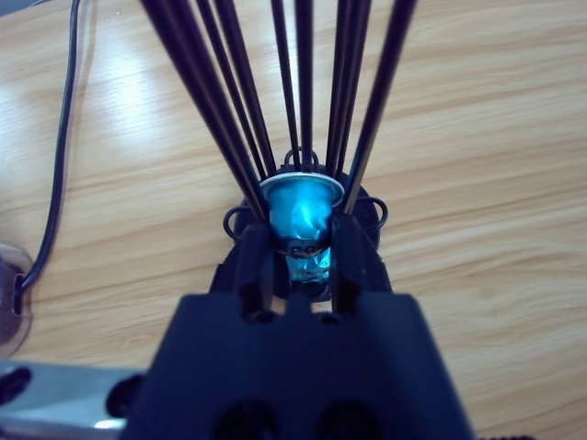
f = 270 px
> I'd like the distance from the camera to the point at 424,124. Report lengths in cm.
24.0 cm
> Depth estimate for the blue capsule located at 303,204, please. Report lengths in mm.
104 mm
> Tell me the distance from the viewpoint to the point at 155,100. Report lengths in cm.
26.6 cm
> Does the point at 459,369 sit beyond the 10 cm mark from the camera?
yes
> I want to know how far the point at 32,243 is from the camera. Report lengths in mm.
224 mm
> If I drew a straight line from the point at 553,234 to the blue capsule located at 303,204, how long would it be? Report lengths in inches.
8.6 in
